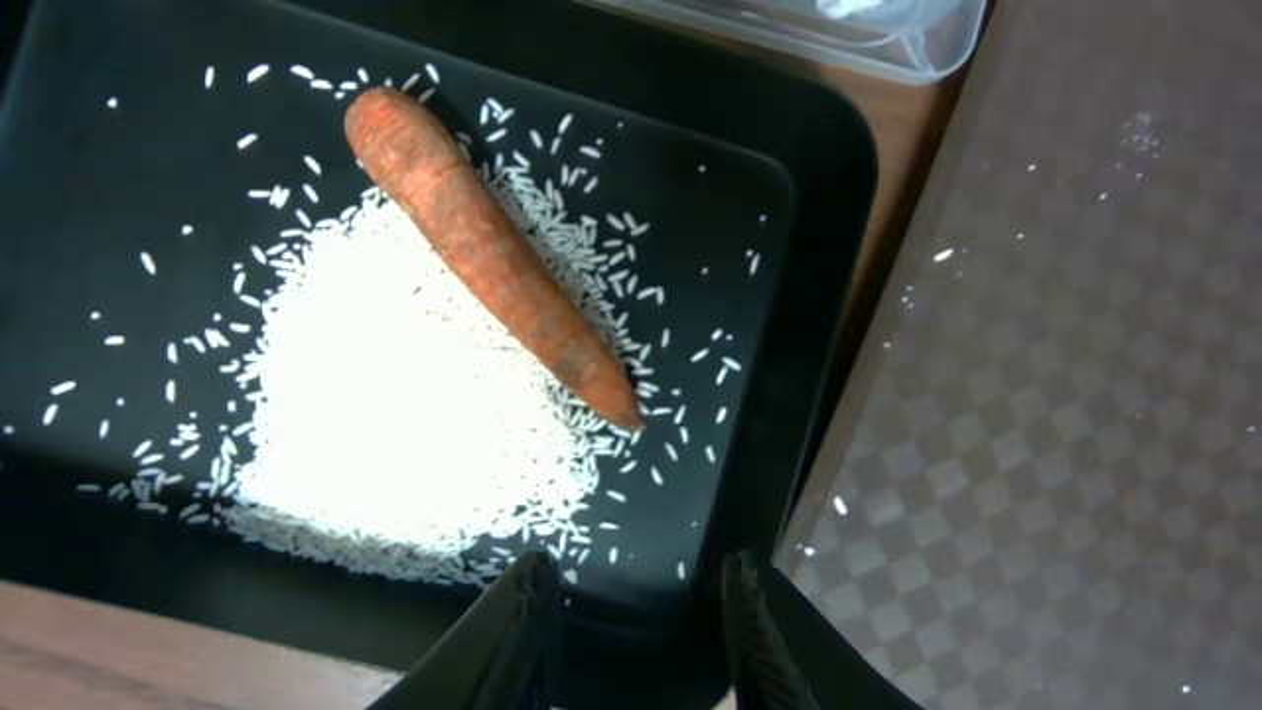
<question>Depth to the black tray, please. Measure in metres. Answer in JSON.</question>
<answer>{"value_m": 0.197}</answer>
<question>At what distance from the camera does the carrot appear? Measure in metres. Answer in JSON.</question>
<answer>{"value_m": 0.175}</answer>
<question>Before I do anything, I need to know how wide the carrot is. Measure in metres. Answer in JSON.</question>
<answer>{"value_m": 0.021}</answer>
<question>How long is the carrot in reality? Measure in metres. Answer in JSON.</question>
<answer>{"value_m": 0.126}</answer>
